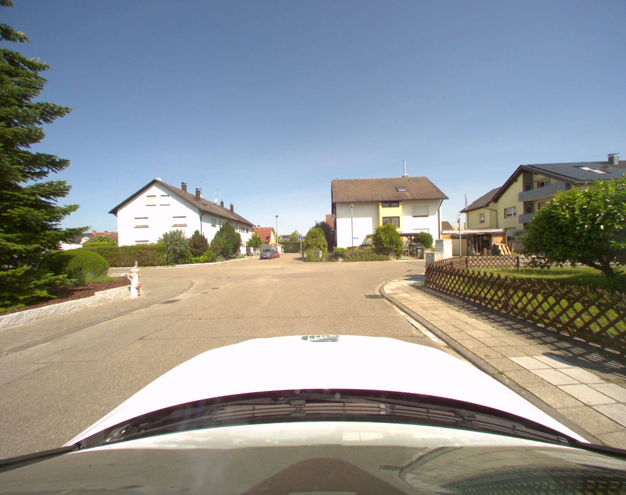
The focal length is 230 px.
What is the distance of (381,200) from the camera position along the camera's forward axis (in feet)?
91.0

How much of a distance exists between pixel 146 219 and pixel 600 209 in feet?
119

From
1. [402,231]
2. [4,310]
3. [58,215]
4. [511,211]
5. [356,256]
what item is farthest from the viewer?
[511,211]

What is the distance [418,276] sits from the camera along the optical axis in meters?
10.4

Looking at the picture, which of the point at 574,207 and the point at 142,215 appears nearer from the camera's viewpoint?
the point at 574,207

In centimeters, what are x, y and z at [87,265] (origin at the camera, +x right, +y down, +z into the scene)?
(-1026, 87, 1045)

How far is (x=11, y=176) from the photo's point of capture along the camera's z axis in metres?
5.14

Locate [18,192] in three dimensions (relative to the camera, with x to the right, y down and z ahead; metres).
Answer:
(-6.87, -1.22, 5.38)

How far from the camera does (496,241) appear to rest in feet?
77.1

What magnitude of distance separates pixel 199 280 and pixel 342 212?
20.2m

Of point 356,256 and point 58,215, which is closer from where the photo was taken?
point 58,215

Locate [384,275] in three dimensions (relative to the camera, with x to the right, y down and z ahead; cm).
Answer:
(330, 141, 1153)

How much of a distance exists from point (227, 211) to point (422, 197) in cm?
3408

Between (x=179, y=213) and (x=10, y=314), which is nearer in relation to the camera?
(x=10, y=314)

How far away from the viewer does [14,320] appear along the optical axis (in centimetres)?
499

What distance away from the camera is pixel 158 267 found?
22437 mm

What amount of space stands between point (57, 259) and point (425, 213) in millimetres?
30965

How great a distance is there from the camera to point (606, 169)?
83.5 ft

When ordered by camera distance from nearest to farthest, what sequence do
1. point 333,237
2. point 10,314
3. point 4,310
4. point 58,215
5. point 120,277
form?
1. point 10,314
2. point 4,310
3. point 58,215
4. point 120,277
5. point 333,237

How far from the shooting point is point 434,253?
8.73m

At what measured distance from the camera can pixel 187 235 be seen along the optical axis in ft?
94.2

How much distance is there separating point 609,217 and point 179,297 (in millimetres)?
11595

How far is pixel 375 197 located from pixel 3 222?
90.7 ft
